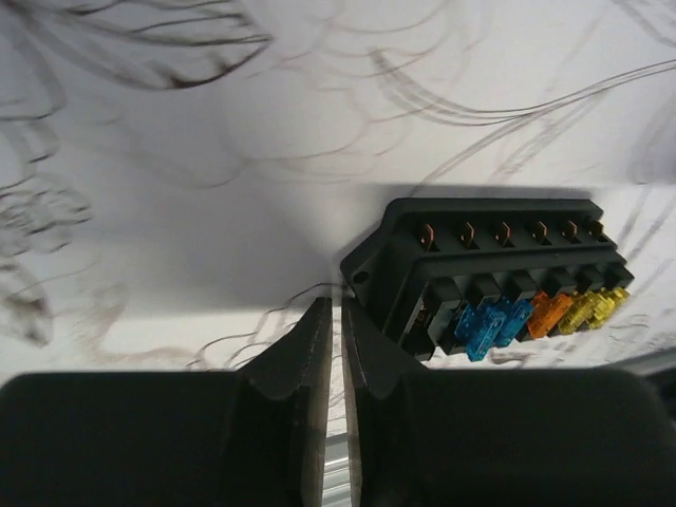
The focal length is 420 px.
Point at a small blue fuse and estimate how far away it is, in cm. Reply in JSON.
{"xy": [480, 324], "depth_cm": 12.5}
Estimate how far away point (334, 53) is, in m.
0.09
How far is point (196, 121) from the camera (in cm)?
9.4
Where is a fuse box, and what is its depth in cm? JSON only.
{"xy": [468, 277], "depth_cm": 12.4}
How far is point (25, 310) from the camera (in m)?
0.11
